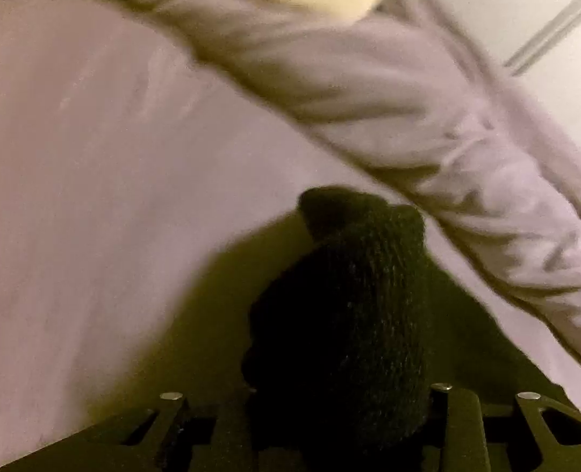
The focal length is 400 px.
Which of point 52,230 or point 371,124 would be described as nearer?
point 52,230

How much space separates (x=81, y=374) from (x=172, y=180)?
0.144 meters

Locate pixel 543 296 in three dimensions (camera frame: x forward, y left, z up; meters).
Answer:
(0.455, -0.336, -0.077)

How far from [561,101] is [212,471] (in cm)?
213.6

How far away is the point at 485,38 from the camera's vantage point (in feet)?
5.448

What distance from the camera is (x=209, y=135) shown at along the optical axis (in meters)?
0.314

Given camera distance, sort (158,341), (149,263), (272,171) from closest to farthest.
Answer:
1. (158,341)
2. (149,263)
3. (272,171)

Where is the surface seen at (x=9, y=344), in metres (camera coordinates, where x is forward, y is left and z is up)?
(0.138, 0.124, -0.042)

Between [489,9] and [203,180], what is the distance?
1.992 metres

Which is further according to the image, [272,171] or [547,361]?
[547,361]

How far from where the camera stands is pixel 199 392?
0.179 metres

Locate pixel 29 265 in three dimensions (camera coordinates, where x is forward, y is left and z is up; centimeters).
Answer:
(16.6, 12.8, -1.1)

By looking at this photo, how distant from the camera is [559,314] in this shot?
18.02 inches

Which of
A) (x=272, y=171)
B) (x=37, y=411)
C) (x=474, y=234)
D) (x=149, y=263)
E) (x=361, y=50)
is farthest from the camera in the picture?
(x=474, y=234)

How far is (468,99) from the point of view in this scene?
1.482ft

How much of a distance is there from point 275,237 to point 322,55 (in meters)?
0.207

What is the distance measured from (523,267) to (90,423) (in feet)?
1.609

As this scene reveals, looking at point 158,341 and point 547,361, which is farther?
point 547,361

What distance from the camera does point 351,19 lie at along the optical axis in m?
0.402

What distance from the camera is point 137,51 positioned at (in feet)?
1.063

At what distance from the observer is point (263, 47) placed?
36.2cm

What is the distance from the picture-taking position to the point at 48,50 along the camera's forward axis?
257 mm

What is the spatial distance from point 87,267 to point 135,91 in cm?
17.3
